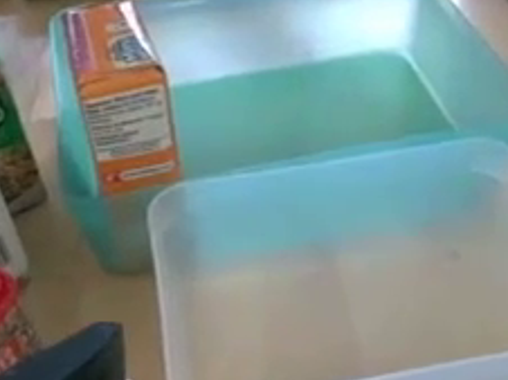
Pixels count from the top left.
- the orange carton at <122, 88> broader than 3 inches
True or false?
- False
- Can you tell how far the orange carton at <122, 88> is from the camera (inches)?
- The depth is 12.9 inches.
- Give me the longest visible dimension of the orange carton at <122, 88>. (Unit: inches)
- I make the orange carton at <122, 88> about 3.6 inches.
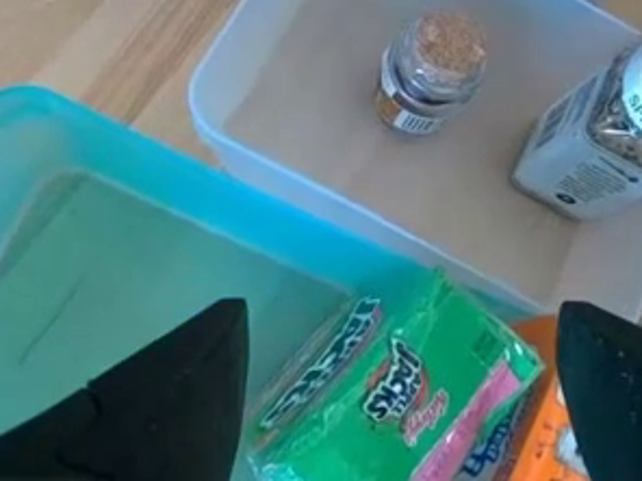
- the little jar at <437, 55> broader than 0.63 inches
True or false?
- True
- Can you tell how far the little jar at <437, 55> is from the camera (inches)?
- The depth is 10.8 inches.
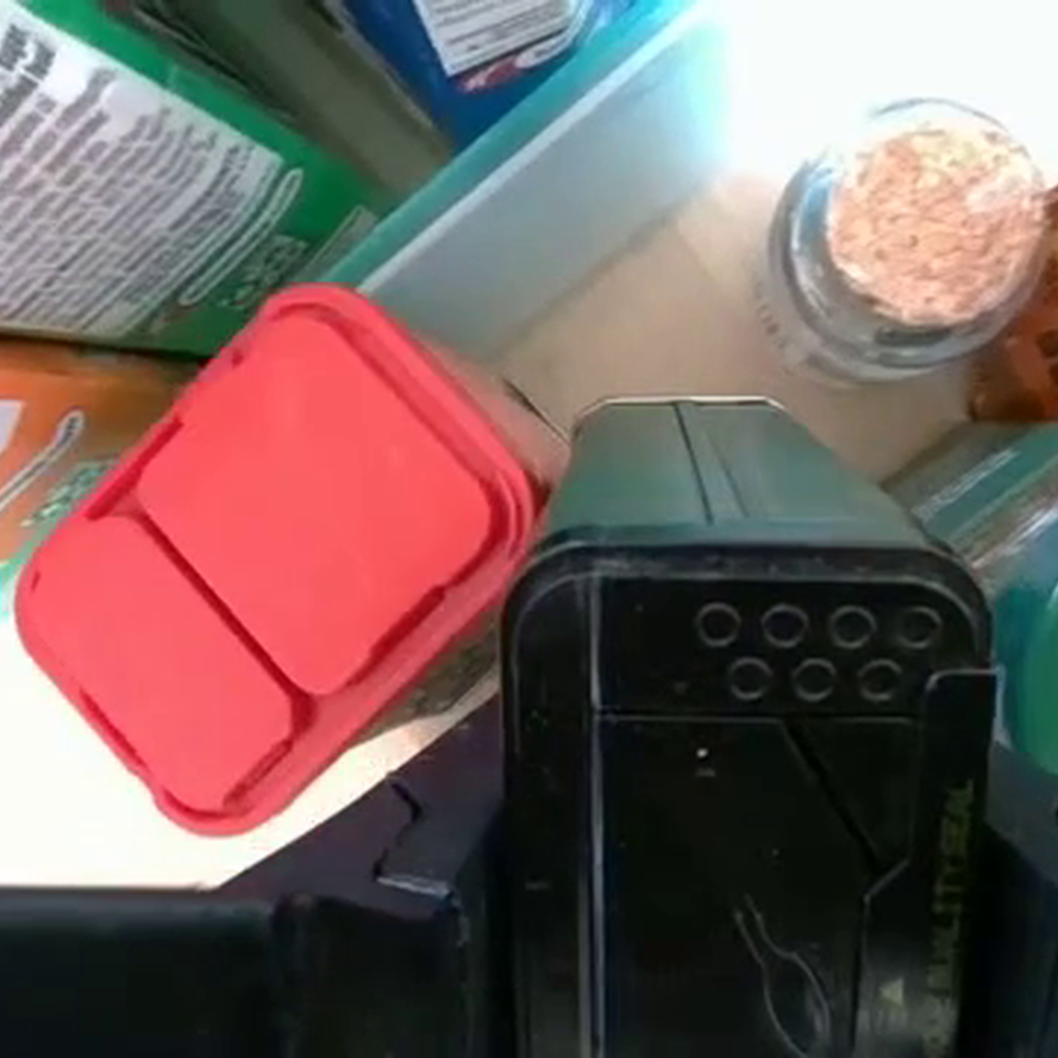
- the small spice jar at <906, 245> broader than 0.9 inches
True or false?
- True
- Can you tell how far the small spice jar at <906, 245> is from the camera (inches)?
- The depth is 5.4 inches.
